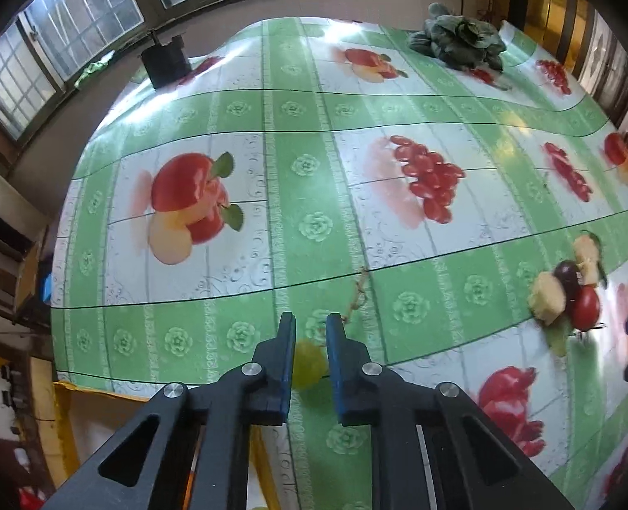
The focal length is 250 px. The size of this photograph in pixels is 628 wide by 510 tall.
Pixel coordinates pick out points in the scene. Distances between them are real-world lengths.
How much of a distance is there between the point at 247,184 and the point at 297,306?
0.330 ft

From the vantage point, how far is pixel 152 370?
0.139m

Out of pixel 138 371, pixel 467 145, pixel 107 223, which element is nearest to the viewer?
pixel 138 371

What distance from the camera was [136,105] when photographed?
0.206 m

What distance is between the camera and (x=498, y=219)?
157 mm

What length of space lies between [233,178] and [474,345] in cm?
20.5

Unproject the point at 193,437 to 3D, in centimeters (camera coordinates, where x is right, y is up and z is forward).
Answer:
(-3.8, -5.8, 5.9)

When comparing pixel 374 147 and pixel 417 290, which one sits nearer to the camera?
pixel 417 290

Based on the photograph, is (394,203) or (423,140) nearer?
(394,203)

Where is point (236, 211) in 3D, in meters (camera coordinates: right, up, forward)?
(-0.056, 0.032, 0.178)

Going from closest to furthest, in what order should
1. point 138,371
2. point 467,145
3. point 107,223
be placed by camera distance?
point 138,371, point 107,223, point 467,145

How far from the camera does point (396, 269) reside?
6.03 inches

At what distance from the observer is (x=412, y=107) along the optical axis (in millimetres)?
221

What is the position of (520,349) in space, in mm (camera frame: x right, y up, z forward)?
(136, -61, 117)

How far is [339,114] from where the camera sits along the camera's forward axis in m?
0.218

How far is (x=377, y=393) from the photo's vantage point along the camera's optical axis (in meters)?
0.069

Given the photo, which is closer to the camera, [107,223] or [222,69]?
[107,223]

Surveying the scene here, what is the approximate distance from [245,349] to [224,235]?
0.080m

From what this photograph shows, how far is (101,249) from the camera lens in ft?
0.517

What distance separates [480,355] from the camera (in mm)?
122

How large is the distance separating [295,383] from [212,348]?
0.197 ft

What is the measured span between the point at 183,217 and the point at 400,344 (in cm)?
17.1

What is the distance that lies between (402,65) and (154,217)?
1.161 ft
